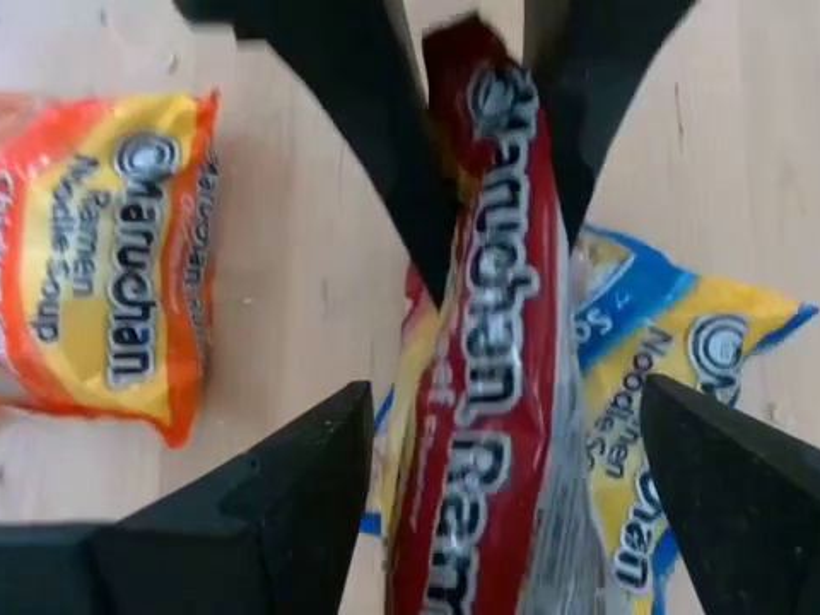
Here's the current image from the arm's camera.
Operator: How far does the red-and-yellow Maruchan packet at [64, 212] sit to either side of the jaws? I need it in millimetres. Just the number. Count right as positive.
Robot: -143
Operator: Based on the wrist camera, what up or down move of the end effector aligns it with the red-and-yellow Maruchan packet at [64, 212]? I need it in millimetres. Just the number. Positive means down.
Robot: -21
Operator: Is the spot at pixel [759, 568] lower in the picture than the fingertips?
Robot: yes
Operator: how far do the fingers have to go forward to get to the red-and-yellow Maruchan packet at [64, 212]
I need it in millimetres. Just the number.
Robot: 89
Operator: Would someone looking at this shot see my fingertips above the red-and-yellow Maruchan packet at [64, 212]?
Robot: no
